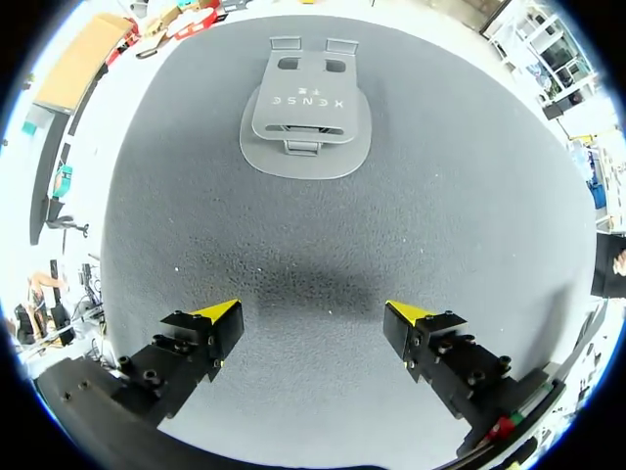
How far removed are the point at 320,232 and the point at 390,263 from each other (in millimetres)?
46

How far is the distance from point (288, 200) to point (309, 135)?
38 mm

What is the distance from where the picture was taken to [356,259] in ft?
0.38

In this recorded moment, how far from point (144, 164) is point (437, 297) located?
235 mm

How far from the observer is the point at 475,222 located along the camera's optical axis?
0.390 feet

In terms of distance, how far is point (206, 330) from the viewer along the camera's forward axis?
0.06 meters

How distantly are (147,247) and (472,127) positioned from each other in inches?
10.80

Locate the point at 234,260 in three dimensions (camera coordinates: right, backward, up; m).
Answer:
(-0.047, -0.113, -0.018)

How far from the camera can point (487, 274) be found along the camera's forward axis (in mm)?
118

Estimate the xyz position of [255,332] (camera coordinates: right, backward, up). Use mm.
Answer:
(-36, -112, -63)

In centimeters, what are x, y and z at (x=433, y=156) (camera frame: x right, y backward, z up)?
(8.2, -12.0, 5.1)

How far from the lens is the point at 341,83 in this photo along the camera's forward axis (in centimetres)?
10.2

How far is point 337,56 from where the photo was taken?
10.3 cm

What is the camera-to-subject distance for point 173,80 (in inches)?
4.59

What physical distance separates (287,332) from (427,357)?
8.2 cm

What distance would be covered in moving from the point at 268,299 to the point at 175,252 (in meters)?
0.07

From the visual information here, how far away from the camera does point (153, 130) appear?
4.50 inches

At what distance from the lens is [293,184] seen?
0.12 m
